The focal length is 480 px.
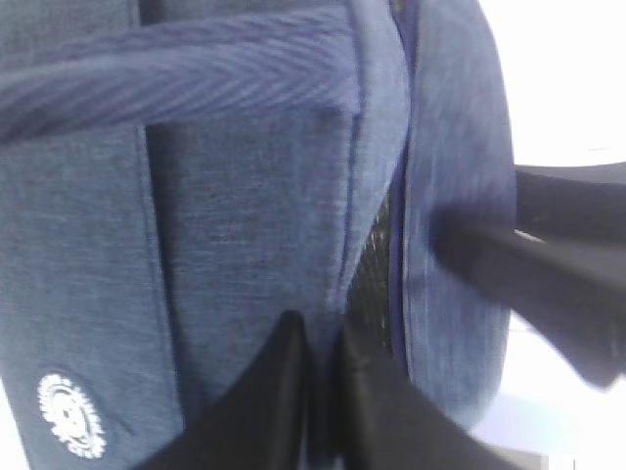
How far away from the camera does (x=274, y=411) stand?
0.248ft

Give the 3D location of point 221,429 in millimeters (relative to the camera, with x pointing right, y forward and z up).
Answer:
(-13, 71, -31)

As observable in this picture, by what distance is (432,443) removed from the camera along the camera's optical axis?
0.07 metres

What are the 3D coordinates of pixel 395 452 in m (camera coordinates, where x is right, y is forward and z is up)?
(0.011, 0.065, -0.031)

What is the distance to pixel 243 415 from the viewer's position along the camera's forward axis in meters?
0.07

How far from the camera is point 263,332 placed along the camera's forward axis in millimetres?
126

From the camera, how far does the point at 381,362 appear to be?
9.2cm

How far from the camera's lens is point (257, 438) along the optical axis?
0.07 metres

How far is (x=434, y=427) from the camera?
72 millimetres

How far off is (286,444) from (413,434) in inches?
0.75

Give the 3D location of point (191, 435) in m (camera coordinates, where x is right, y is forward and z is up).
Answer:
(-0.017, 0.069, -0.031)

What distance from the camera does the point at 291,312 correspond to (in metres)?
0.12

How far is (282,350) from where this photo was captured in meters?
0.10
